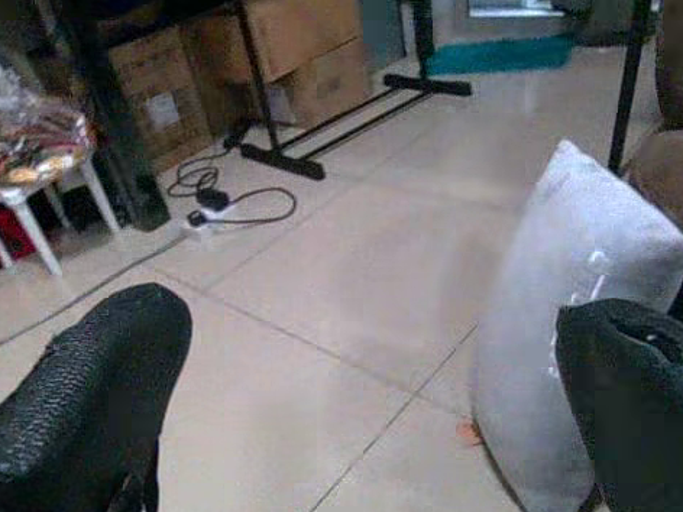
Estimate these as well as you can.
**Question:** Estimate, in the real 3D scene, the distance from the point at [521, 402] to the point at [622, 245].
**Answer:** 0.227 metres

**Question:** Estimate the true distance between the point at [414, 363] and the point at [25, 265].
**Answer:** 1.104 metres

**Question:** Depth ordering question: the point at [609, 188] in front of the point at [282, 482] relative to the camera? (yes/no)
**Answer:** yes

**Question:** The point at [414, 363] — depth?
**Answer:** 1.004 metres

